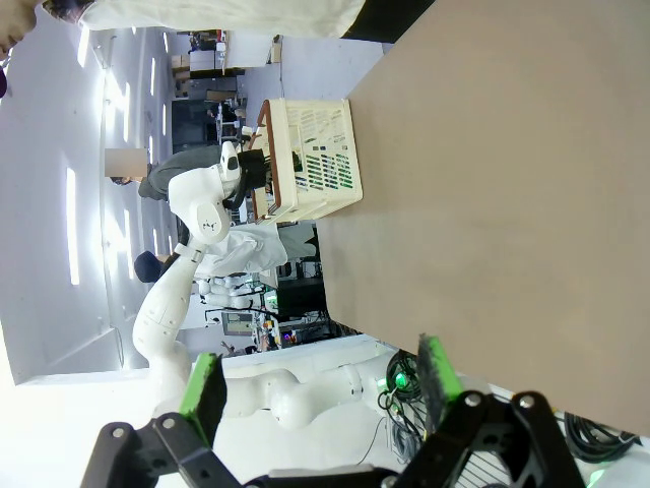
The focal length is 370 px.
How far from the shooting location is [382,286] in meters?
0.80

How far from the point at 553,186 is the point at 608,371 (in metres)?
0.21

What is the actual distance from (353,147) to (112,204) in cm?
418.6

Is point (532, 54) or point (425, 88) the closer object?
point (532, 54)

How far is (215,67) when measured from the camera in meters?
5.22

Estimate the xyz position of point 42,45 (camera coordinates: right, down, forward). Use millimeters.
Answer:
(-2308, -1681, 1989)

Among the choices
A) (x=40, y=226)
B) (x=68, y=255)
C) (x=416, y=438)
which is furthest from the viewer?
(x=68, y=255)

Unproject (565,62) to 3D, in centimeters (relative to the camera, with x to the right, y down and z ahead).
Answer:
(25.2, -19.9, 29.2)

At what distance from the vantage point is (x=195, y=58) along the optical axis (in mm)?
5036

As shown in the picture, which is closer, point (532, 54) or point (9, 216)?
point (532, 54)

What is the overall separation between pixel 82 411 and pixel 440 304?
196.3 cm

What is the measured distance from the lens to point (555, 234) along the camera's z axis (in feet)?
1.16

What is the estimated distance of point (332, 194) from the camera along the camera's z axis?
813 mm

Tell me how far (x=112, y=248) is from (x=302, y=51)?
3.13 metres

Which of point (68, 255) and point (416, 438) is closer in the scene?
point (416, 438)

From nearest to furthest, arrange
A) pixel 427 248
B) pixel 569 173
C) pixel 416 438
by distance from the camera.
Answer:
pixel 569 173 < pixel 427 248 < pixel 416 438

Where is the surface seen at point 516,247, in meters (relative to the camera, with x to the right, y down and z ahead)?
(0.237, -0.005, 0.416)

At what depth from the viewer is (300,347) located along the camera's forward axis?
2.06 meters

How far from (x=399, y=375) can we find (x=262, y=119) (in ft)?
2.51

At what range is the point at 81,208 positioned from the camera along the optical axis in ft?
10.02

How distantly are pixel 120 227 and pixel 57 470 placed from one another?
3376 millimetres

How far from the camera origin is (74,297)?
8.833ft

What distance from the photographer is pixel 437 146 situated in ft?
1.79
